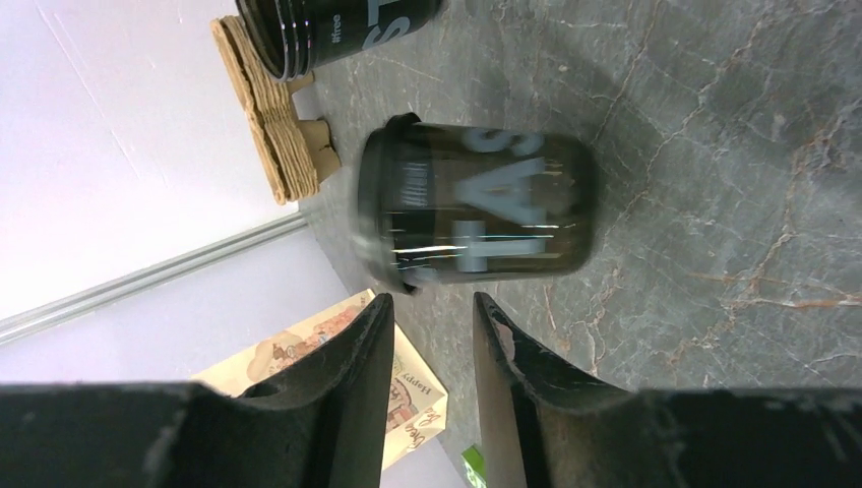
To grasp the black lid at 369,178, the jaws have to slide left.
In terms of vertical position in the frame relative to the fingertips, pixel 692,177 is further up.
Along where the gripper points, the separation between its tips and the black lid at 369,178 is 46 millimetres.
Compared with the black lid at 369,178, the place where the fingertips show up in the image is lower.
